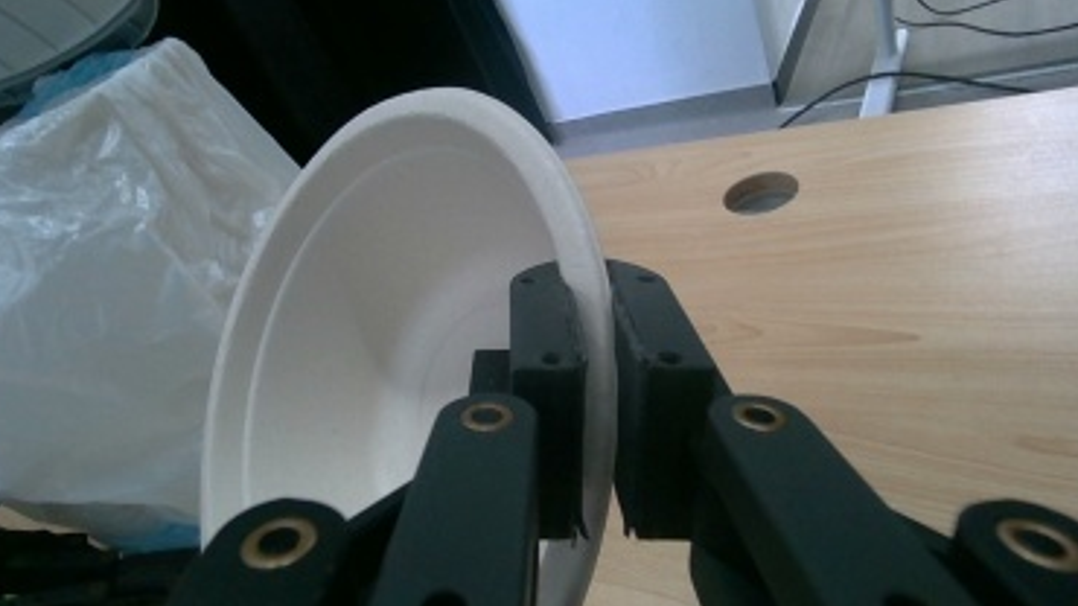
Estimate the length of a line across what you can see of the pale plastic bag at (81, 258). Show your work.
Actual size: about 21.3 cm
Opposite edges: (11, 504), (138, 59)
Apparent size = sqrt((138 - 11)^2 + (504 - 59)^2) = 463 px
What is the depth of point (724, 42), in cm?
170.2
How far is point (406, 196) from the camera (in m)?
0.188
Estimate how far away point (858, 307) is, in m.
0.322
